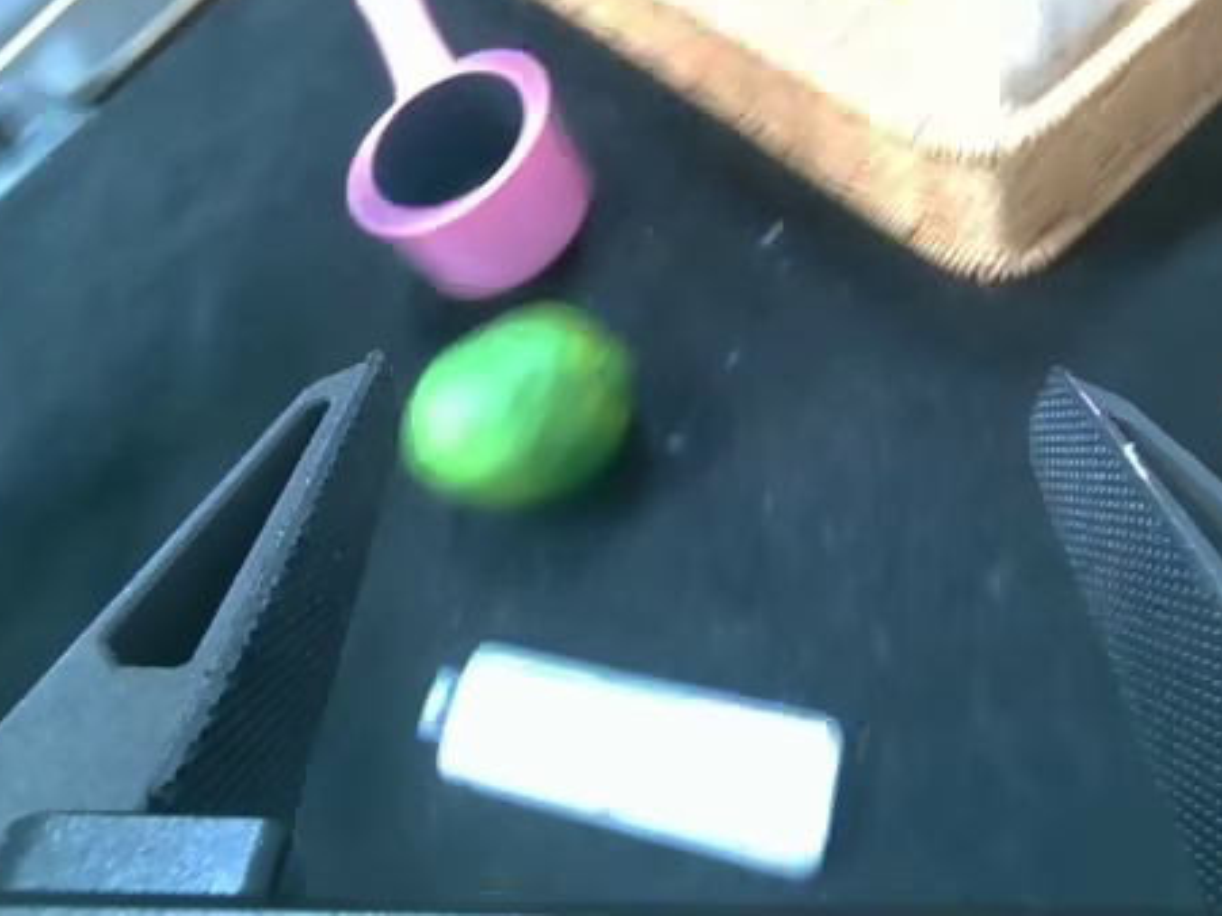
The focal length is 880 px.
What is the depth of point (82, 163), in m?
0.580
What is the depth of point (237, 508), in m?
0.101
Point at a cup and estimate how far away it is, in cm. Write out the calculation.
Position in the image: (470, 131)
Edge pixels: (373, 234), (513, 51)
Size in pixels = √((513 - 373)² + (234 - 51)²) = 230 px
Real size ≈ 9.7 cm
Distance = focal length · real size / size in pixels = 880 · 9.7 / 230 = 37.1 cm
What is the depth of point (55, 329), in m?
0.507
